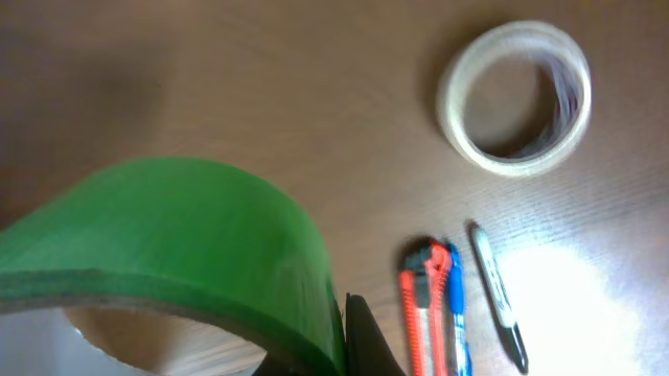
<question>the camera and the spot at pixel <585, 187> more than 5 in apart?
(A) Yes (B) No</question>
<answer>A</answer>
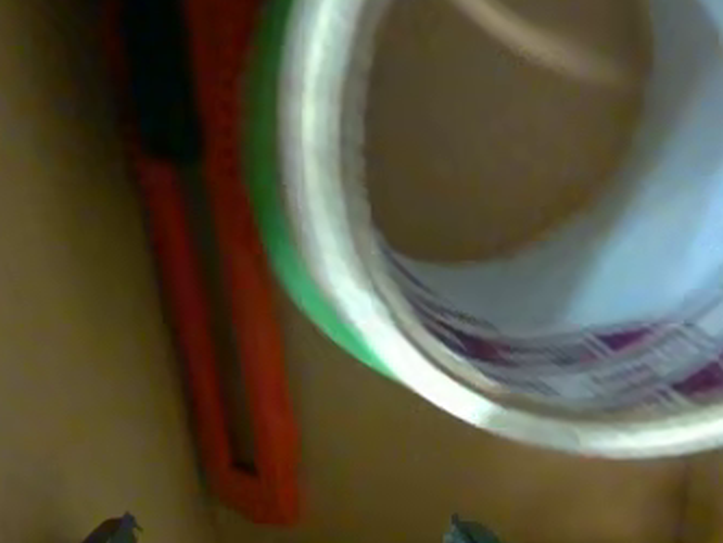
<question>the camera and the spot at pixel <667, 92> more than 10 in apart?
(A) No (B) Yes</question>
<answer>A</answer>
